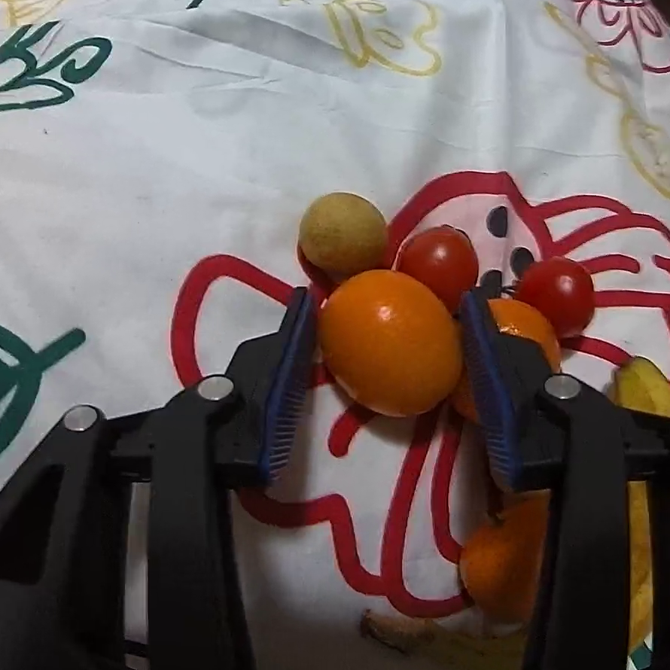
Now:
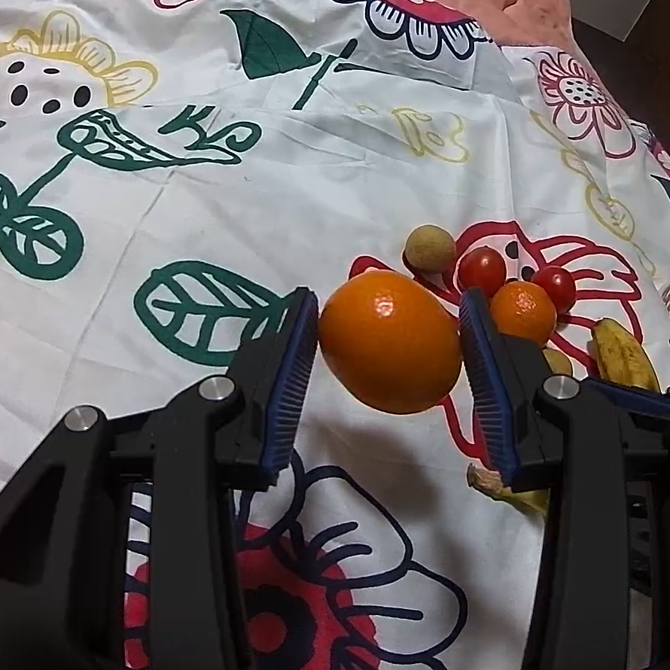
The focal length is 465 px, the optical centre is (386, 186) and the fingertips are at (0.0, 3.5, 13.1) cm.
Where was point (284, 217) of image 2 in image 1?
[90, 194]
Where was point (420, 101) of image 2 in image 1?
out of view
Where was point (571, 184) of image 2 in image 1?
[598, 109]
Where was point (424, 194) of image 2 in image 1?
[354, 131]
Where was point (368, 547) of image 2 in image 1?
out of view
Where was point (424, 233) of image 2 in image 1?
[327, 211]
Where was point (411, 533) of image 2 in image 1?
out of view
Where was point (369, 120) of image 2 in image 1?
[279, 14]
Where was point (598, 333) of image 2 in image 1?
[622, 382]
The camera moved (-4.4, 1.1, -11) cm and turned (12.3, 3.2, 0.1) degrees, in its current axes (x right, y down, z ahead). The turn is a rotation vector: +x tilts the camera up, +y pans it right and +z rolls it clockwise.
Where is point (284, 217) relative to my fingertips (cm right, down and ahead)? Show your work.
In image 1: (90, 194)
Lens distortion: too large to triangulate
Estimated depth ≈ 21.6 cm
Right of the camera = (x - centre x) * depth / focal length = (284 - 386) * 21.6 / 465 = -4.7 cm
Down from the camera = (y - centre y) * depth / focal length = (217 - 186) * 21.6 / 465 = 1.4 cm
From the fingertips = (right, down, depth) - fingertips = (-4.7, 1.4, 21.6) - (0.0, 3.5, 13.1) = (-4.7, -2.1, 8.5) cm
Between the fingers? no
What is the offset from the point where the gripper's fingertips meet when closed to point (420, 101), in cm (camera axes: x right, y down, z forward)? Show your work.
In image 1: out of view, so can't triangulate
Estimated depth ≈ 35.1 cm
Right of the camera = (x - centre x) * depth / focal length = (420 - 386) * 35.1 / 465 = 2.6 cm
Down from the camera = (y - centre y) * depth / focal length = (101 - 186) * 35.1 / 465 = -6.4 cm
From the fingertips = (right, down, depth) - fingertips = (2.6, -6.4, 35.1) - (0.0, 3.5, 13.1) = (2.6, -9.9, 22.0) cm
Between the fingers? no
